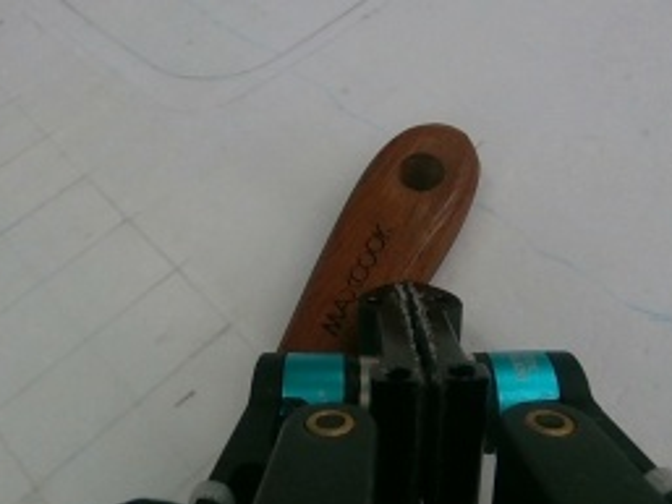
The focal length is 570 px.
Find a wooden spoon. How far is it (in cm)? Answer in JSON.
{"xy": [385, 249], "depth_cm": 9.7}
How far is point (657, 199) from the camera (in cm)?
12.0
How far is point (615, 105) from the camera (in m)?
0.133
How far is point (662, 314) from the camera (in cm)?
10.9
